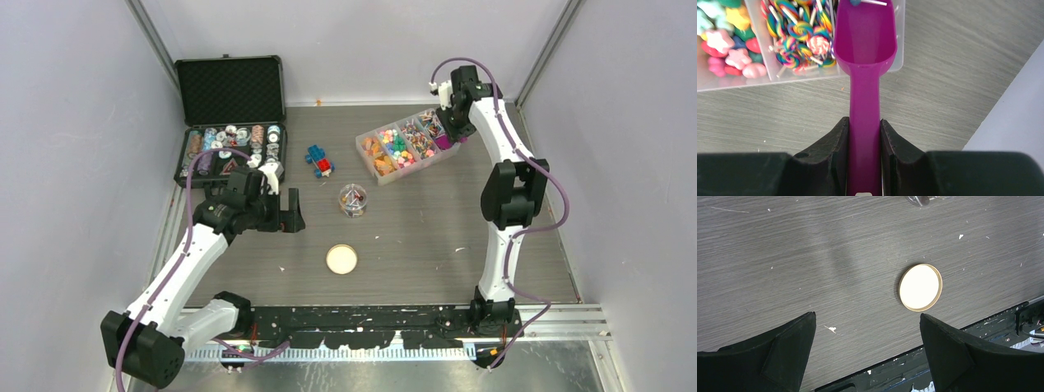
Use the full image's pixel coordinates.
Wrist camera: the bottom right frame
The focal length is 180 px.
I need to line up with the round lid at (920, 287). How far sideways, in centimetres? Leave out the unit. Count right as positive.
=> 9.3
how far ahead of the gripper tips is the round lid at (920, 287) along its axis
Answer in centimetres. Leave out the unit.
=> 13.2
